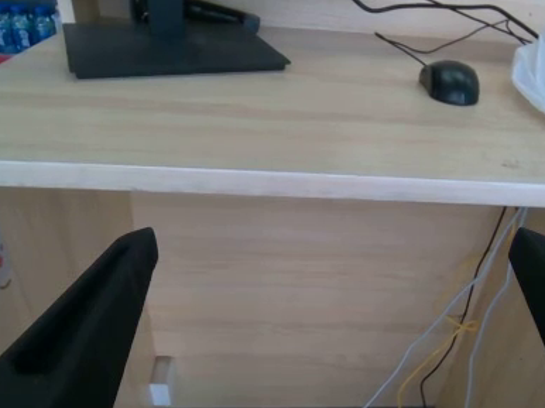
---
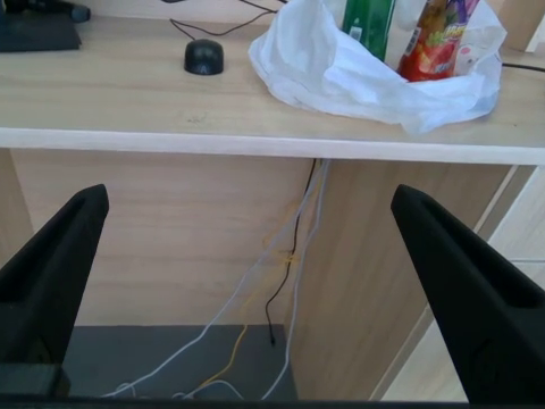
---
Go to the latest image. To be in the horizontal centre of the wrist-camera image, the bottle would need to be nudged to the left.
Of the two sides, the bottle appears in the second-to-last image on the left.
